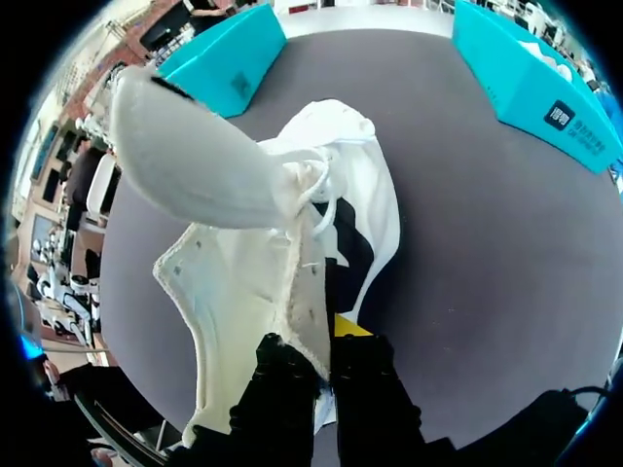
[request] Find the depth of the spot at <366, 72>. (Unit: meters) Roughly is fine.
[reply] 0.25 meters
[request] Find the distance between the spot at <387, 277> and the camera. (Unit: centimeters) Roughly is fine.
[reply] 19 centimeters
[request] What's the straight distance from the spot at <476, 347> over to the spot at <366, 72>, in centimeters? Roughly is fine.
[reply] 41 centimeters
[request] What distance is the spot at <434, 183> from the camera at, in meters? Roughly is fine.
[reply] 0.19 meters
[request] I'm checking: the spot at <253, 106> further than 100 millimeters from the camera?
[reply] Yes
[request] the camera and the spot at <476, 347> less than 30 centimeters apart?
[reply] Yes
